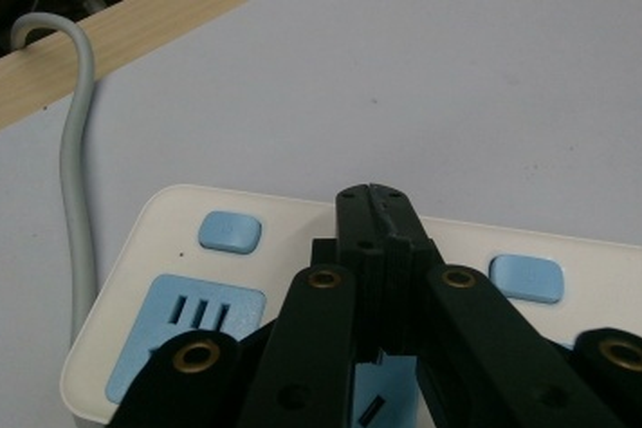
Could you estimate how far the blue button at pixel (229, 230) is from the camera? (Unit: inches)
4.5 in, roughly.
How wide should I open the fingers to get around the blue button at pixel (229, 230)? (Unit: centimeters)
1.1 cm
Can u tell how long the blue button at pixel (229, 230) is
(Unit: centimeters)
About 1.8 cm.
